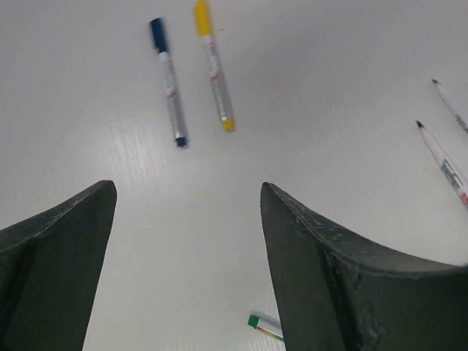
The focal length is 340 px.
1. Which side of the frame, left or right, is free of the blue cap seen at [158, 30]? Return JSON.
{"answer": "right"}
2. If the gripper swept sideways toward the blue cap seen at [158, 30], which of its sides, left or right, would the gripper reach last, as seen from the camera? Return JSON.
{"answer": "left"}
